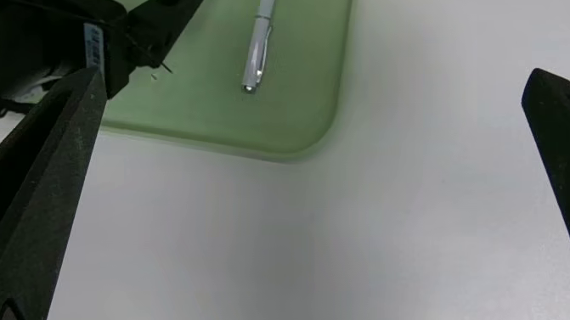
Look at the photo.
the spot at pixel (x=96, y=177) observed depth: 37 centimeters.
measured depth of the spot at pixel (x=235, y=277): 35 centimeters.
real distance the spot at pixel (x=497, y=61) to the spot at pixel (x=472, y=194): 8 centimeters.
